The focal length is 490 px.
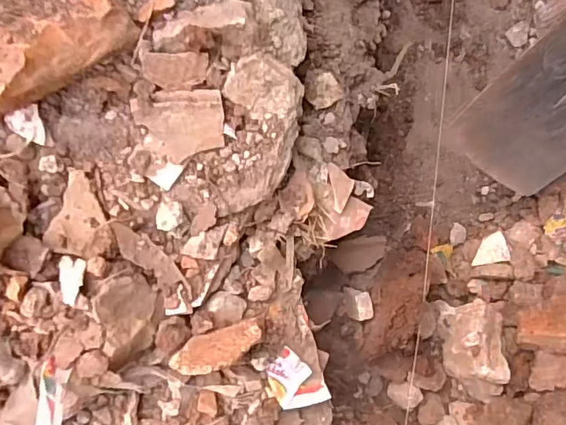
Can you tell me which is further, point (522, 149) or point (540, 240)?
point (540, 240)

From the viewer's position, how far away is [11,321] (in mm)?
445

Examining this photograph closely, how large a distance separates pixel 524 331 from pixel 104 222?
51.1 cm

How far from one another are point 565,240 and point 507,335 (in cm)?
15.7

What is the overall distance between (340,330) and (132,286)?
1.068ft

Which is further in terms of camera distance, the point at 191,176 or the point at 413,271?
the point at 413,271

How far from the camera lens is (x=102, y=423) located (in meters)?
0.487

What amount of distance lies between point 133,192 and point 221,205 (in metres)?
0.076

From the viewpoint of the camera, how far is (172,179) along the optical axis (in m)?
0.465

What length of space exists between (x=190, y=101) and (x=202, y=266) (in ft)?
0.496

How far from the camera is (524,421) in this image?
61.3 cm

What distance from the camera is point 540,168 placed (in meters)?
0.586

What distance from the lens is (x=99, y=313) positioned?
1.462 ft

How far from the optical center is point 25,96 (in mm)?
421

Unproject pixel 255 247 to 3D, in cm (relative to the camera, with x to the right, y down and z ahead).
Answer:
(-2.3, 3.6, 50.0)

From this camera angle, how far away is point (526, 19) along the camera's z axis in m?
0.710

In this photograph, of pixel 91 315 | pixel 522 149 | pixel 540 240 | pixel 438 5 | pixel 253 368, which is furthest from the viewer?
pixel 438 5

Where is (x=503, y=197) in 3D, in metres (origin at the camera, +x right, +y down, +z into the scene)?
(0.344, -0.024, 0.719)

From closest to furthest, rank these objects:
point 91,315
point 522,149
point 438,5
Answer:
point 91,315, point 522,149, point 438,5

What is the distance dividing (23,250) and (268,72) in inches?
9.82

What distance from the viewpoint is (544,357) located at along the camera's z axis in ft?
2.040

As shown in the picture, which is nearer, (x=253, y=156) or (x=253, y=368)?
(x=253, y=156)

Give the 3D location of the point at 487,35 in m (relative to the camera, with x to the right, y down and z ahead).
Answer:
(0.324, -0.278, 0.742)
